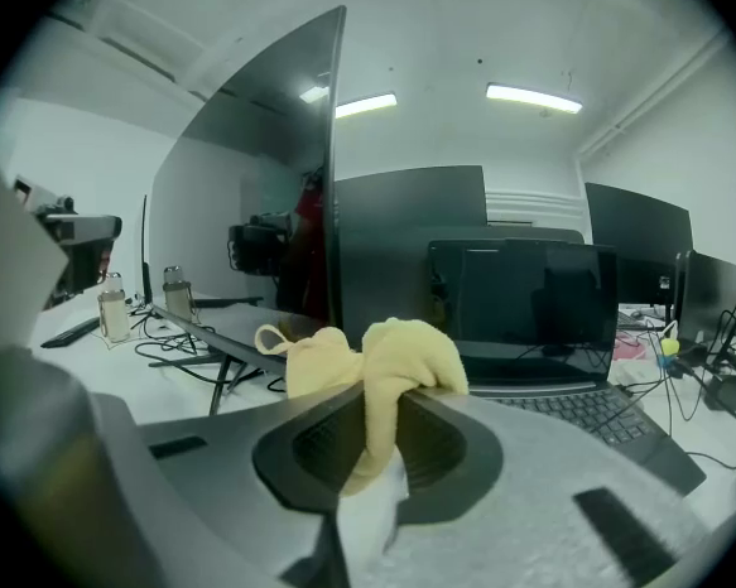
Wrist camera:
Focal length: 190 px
Distance, the surface at column 431, row 210 to the surface at column 357, row 159? Report lengths in feet.
Close to 11.7 feet.
Is it more than 1 foot from the camera to the surface at column 431, row 210? (yes/no)
yes
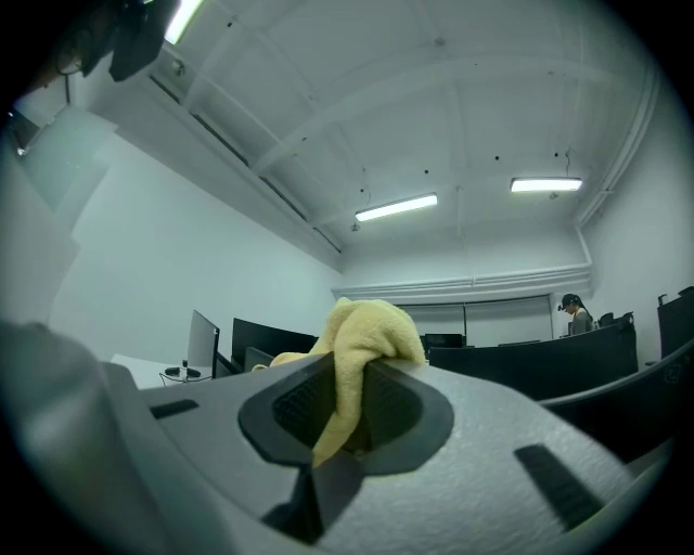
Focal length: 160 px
Distance, the surface at column 215, row 189 to the surface at column 390, row 124? Report lengths in feet.
Close to 8.1 feet.
Is it more than 4.7 feet from the camera to the surface at column 318, row 319? (yes/no)
yes
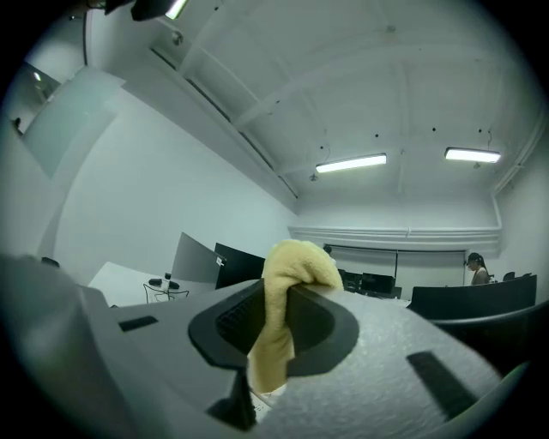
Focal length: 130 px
Distance, the surface at column 306, row 105 to the surface at column 366, row 192? Report lengths in feet.
Close to 8.0 feet.
Is it more than 10 feet from the camera to the surface at column 232, row 206? (yes/no)
no
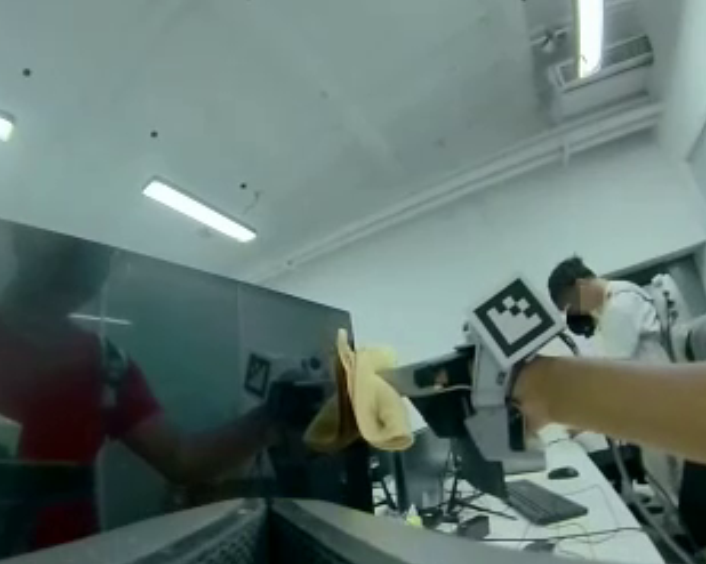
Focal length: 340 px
Distance, the surface at column 426, row 53 to the surface at column 412, row 240? Report lengths in feet.
Close to 5.4 feet.
Is it more than 20 feet from the camera to the surface at column 426, row 53? (yes/no)
no
